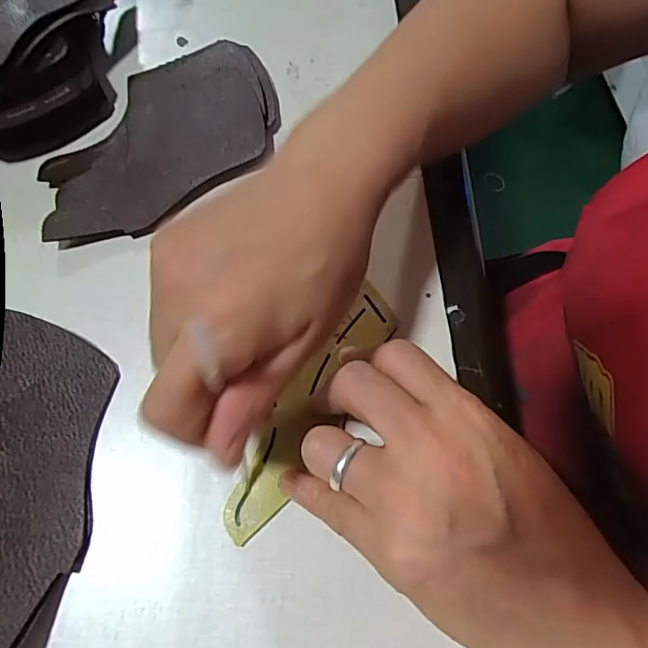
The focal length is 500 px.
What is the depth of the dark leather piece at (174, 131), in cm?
30.4
